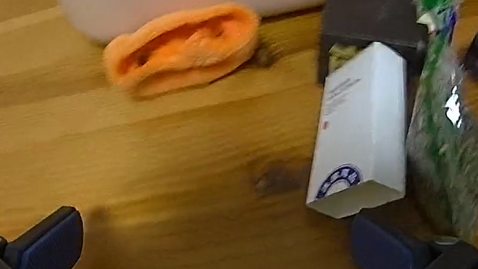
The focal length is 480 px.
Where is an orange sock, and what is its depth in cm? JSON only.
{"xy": [183, 48], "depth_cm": 19.3}
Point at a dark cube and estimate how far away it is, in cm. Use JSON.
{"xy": [372, 22], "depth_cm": 17.9}
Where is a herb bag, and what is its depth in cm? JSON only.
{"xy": [452, 143], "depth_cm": 13.1}
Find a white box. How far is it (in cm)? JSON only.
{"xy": [358, 130], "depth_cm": 15.1}
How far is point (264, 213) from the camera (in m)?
0.167
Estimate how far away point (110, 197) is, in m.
0.178
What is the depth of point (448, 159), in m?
0.130
